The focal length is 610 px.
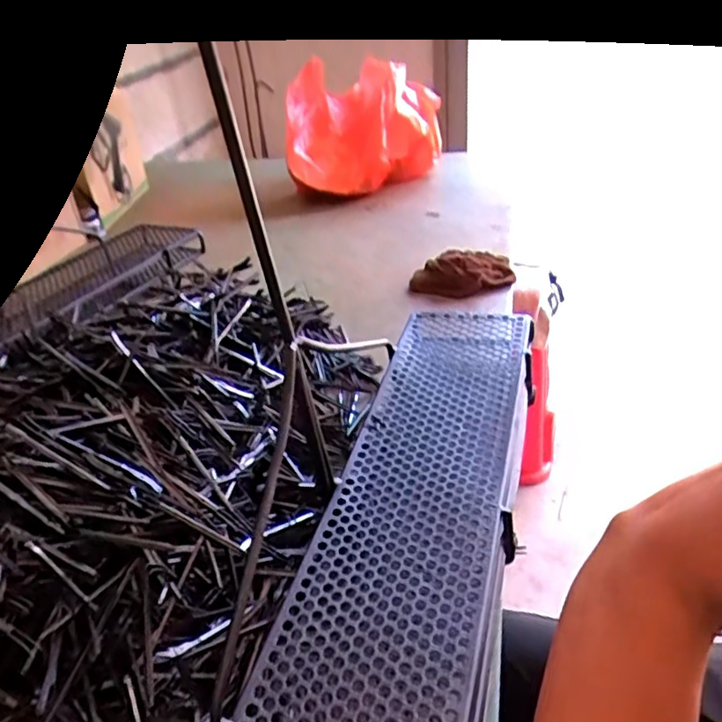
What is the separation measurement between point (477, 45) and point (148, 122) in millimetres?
1668

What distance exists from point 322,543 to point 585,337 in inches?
28.60

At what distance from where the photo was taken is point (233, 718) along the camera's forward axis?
37.8 centimetres

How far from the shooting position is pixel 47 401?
1.622 ft

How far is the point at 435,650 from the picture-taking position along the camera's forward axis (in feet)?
1.30

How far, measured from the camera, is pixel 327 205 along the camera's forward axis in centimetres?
120.7

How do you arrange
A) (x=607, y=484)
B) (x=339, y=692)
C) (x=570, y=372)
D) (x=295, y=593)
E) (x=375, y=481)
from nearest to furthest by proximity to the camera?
(x=339, y=692)
(x=295, y=593)
(x=375, y=481)
(x=607, y=484)
(x=570, y=372)

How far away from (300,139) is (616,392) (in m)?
0.76

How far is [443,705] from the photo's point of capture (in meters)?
0.37

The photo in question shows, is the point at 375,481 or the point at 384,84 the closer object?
the point at 375,481

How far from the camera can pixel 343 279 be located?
961 millimetres

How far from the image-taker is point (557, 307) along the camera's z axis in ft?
3.89

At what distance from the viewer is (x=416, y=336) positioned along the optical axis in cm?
69.9

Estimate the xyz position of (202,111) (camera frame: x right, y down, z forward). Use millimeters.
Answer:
(-440, -690, 1674)

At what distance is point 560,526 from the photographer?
1.17 meters

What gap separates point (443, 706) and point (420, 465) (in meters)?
0.21

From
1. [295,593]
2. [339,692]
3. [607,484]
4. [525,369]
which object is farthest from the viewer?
[607,484]

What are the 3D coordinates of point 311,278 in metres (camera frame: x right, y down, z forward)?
(-0.080, -0.133, 0.977)

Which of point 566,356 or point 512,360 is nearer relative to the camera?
point 512,360

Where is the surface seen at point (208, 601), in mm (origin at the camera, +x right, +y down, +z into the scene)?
(-121, 191, 481)

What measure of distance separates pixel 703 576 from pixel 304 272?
0.85 metres

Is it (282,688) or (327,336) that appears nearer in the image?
(282,688)

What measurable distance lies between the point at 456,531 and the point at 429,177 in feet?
2.84
